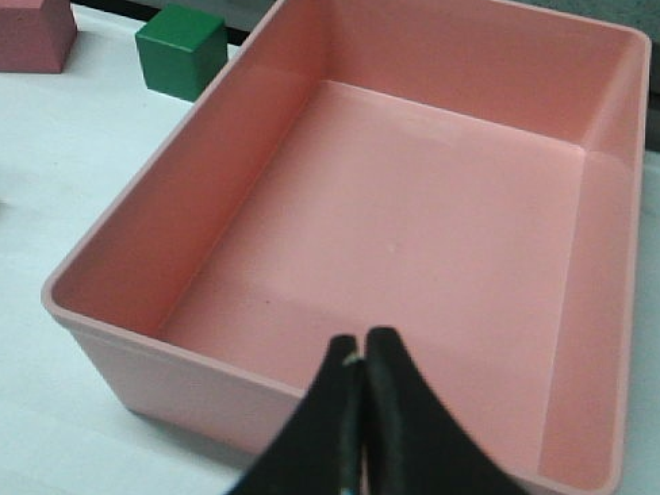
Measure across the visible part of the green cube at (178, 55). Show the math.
Real size ≈ 6.6 cm
Opposite edges: (168, 93), (191, 10)
Apparent size = √((191 − 168)² + (93 − 10)²) = 86 px
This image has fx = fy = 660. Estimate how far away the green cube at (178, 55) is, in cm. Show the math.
Depth = focal length × real size ÷ apparent size = 660 × 6.6 ÷ 86 = 50.7 cm
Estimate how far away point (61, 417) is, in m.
0.35
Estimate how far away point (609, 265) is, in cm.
34.6
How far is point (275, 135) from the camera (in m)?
0.48
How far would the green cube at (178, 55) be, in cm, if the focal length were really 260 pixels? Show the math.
Depth = focal length × real size ÷ apparent size = 260 × 6.6 ÷ 86 = 20.0 cm
